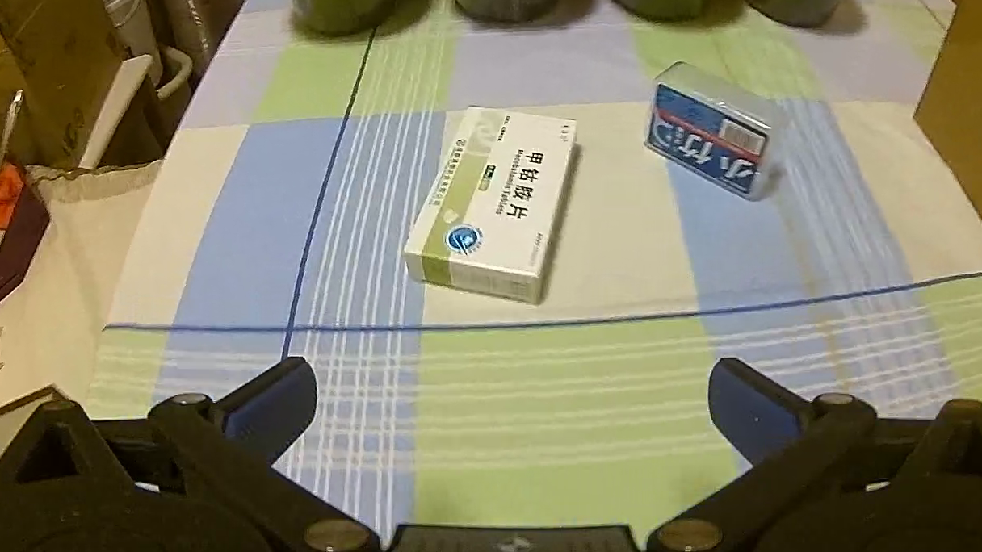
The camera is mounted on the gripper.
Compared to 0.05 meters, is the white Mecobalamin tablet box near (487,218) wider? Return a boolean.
true
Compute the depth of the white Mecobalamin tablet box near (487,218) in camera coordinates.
12.4 inches
